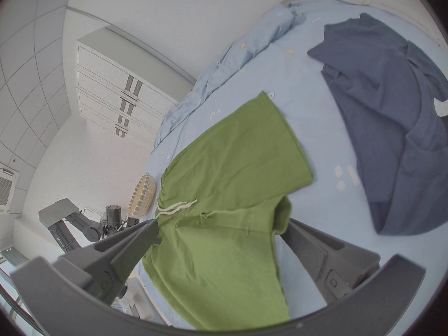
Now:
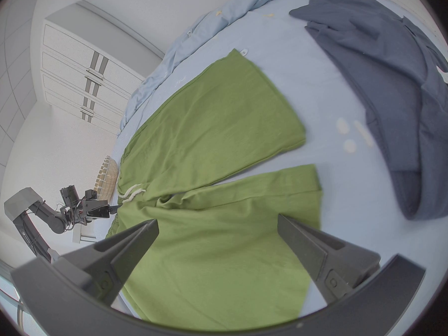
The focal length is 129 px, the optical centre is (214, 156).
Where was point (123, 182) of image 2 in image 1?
[166, 198]
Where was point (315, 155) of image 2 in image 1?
[318, 191]
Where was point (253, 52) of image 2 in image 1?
[279, 97]
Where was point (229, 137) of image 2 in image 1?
[262, 174]
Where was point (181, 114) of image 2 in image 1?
[221, 147]
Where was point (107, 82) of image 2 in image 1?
[142, 103]
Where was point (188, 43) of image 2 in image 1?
[218, 74]
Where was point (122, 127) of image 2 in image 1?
[156, 145]
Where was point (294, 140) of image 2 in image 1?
[305, 181]
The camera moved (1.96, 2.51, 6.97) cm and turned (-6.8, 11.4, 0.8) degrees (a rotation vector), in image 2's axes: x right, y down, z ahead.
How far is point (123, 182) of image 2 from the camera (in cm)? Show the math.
Match in image 1: (166, 198)
Lens distortion: too large to triangulate
Depth by eye: about 31.2 cm
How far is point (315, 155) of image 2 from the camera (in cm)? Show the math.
Match in image 1: (318, 191)
Lens distortion: too large to triangulate
Depth by eye: about 8.8 cm
